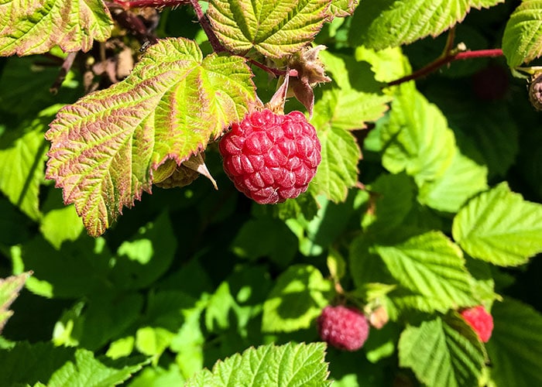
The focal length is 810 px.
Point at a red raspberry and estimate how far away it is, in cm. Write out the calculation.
Location: (271, 155)
Endpoints: (224, 161), (320, 149)
Size in the image = √((320 - 224)² + (161 - 149)²) = 97 px
True size ≈ 1.9 cm
Distance = focal length · true size / size in the image = 810 · 1.9 / 97 = 15.9 cm
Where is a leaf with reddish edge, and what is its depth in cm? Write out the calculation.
Location: (143, 126)
Endpoints: (60, 186), (238, 56)
Size in the image = √((238 - 60)² + (186 - 56)²) = 220 px
True size ≈ 4.2 cm
Distance = focal length · true size / size in the image = 810 · 4.2 / 220 = 15.5 cm
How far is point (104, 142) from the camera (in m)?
0.153
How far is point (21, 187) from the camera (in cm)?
21.3
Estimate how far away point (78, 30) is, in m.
0.166
